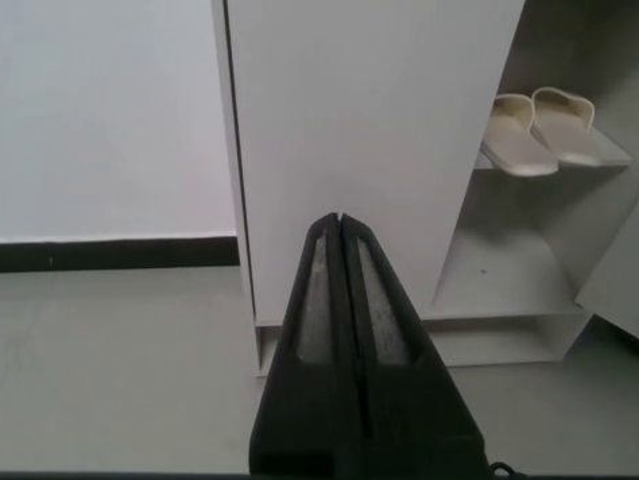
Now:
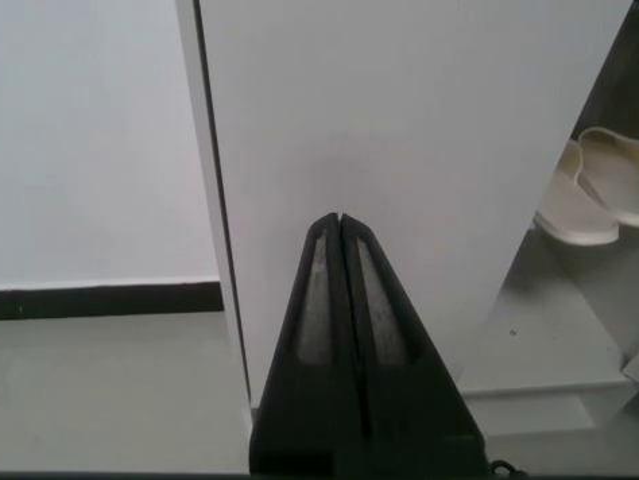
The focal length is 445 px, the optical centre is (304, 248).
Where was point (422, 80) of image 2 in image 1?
[389, 27]
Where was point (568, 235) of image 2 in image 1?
[515, 167]
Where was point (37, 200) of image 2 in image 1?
[71, 157]
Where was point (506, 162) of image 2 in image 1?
[456, 95]
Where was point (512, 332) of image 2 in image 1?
[483, 271]
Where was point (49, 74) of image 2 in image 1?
[88, 44]
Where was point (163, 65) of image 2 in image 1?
[185, 36]
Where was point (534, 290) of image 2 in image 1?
[504, 238]
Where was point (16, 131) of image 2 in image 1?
[58, 94]
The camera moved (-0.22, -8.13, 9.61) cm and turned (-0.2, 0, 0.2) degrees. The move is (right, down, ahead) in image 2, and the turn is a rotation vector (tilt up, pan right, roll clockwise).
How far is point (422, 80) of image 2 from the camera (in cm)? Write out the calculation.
In image 1: (389, 27)
Lens distortion: small
Without the rotation = (389, 27) rotated by (0.2, 0, -0.2) degrees = (388, 25)
Parallax in y = 25 − 80 = -55 px
Pixels from centre = 25 − 248 = -223 px
Depth = (focal length × move down − pixels from centre × move ahead) ÷ parallax = (445 × (-8.13) − (-223) × 9.61) ÷ (-55) = (-3617.85 − (-2143.03)) ÷ (-55) = -1474.82 ÷ (-55) = 26.8 cm
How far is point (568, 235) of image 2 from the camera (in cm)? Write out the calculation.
In image 1: (515, 167)
Lens distortion: small
Without the rotation = (515, 167) rotated by (0.2, 0, -0.2) degrees = (515, 165)
Parallax in y = 165 − 235 = -70 px
Pixels from centre = 165 − 248 = -83 px
Depth = (focal length × move down − pixels from centre × move ahead) ÷ parallax = (445 × (-8.13) − (-83) × 9.61) ÷ (-70) = (-3617.85 − (-797.63)) ÷ (-70) = -2820.22 ÷ (-70) = 40.3 cm
